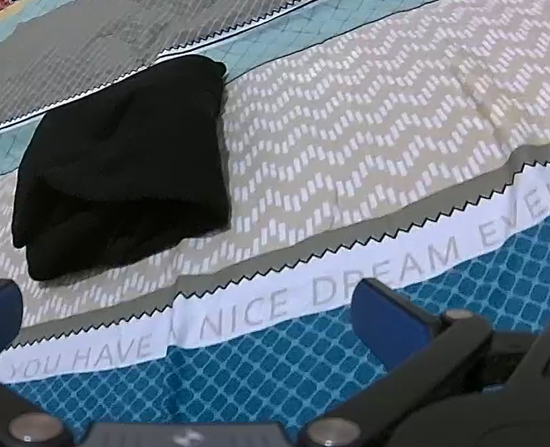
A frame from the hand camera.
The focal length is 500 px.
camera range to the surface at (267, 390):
27.3 centimetres
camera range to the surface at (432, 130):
36.5 centimetres
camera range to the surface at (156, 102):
42.8 centimetres
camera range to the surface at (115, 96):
45.8 centimetres
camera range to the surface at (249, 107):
48.2 centimetres
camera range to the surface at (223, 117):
49.9 centimetres
